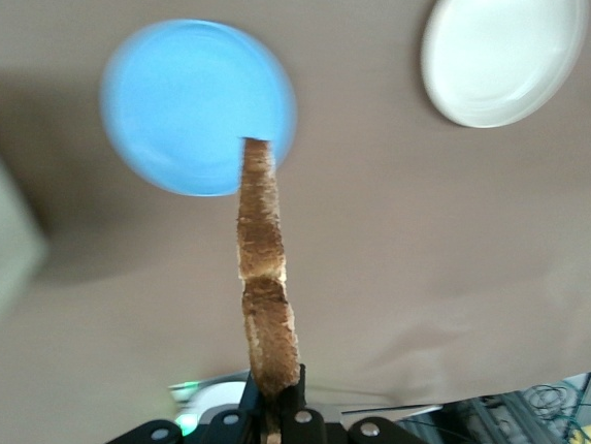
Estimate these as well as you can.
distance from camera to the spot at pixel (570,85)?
0.541 m
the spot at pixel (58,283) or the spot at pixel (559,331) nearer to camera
the spot at pixel (58,283)
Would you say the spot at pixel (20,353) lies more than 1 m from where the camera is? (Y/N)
N
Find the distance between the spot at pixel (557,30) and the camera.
0.492 m
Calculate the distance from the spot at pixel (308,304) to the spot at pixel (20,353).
0.449 m
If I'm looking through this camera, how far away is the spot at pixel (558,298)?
0.749 m
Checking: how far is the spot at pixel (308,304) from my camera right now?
0.651 m
